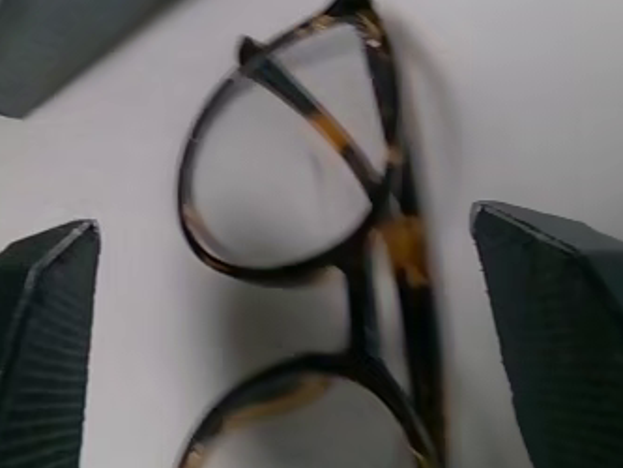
Question: what's the real distance pixel 298,369 to pixel 305,10
A) 59 millimetres
B) 83 millimetres
C) 117 millimetres
D) 166 millimetres
Answer: B

Question: Is pixel 19,298 or is pixel 453,386 the farther one from the camera?
A) pixel 19,298
B) pixel 453,386
Answer: B

Question: Would you say pixel 305,10 is behind pixel 575,336, depth-wise, from the camera's view?
A) Yes
B) No
Answer: A

Question: In three-dimensional space, how far apart are pixel 453,386 and pixel 70,122?
A) 98 millimetres
B) 69 millimetres
Answer: A

Question: How far apart are pixel 575,336 and pixel 19,298 in real space, point to point?
A) 56 millimetres
B) 192 millimetres
C) 355 millimetres
D) 103 millimetres
Answer: A

